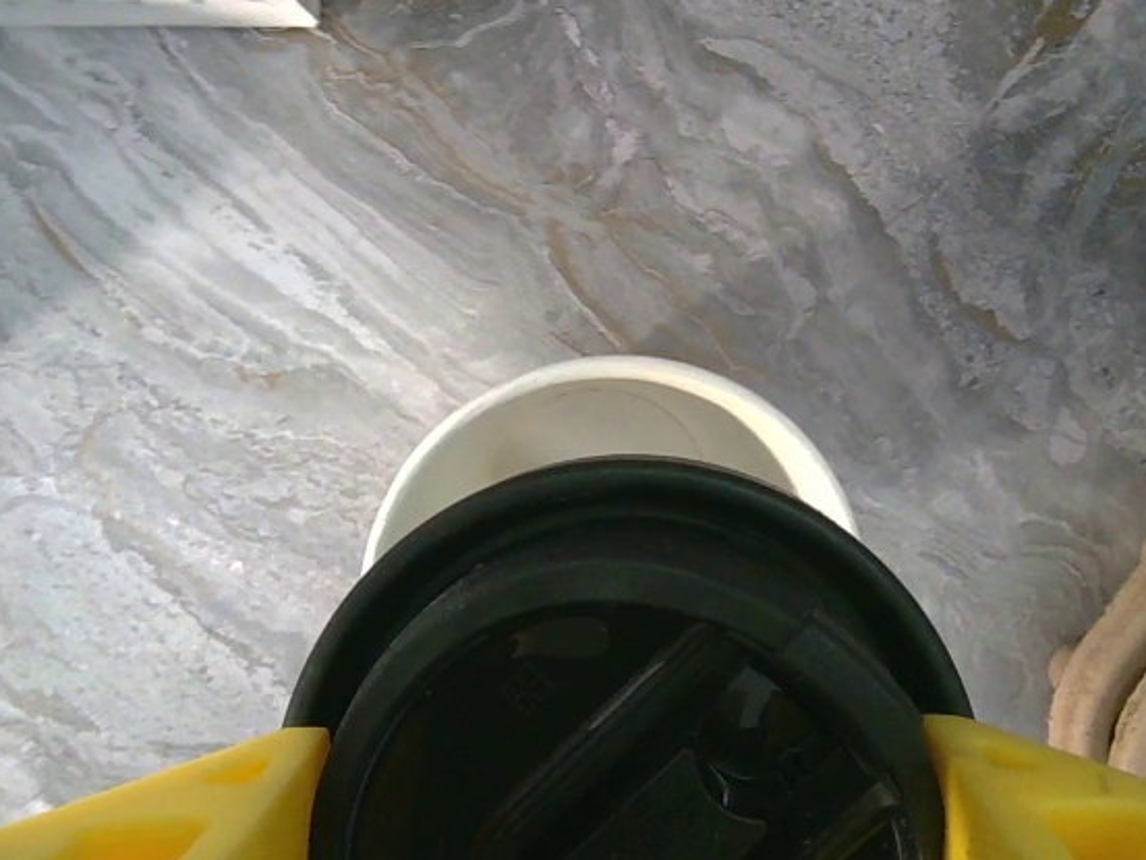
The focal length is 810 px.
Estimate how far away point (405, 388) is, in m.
0.22
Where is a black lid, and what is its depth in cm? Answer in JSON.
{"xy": [626, 695], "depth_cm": 8.4}
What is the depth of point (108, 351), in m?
0.22
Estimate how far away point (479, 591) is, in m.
0.08
